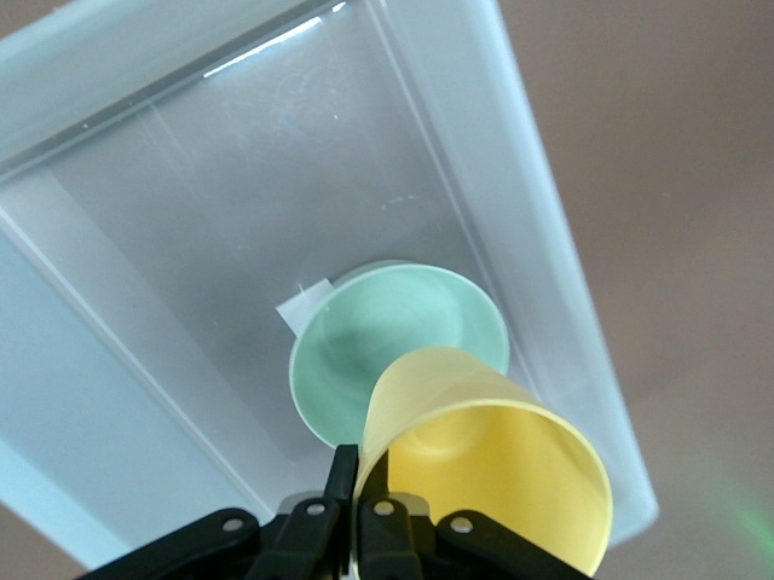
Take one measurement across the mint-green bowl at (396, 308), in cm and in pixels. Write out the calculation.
True size ≈ 12.7 cm
Edges: (291, 389), (486, 293)
Size in pixels = sqrt((486 - 291)^2 + (389 - 293)^2) = 217 px
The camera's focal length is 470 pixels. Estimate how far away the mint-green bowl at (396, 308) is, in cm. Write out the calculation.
Depth = focal length * true size / size in pixels = 470 * 12.7 / 217 = 27.5 cm
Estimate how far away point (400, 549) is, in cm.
9.9
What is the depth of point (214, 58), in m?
0.22
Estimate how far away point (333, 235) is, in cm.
26.7
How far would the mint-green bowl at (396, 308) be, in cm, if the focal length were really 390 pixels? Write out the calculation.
Depth = focal length * true size / size in pixels = 390 * 12.7 / 217 = 22.8 cm
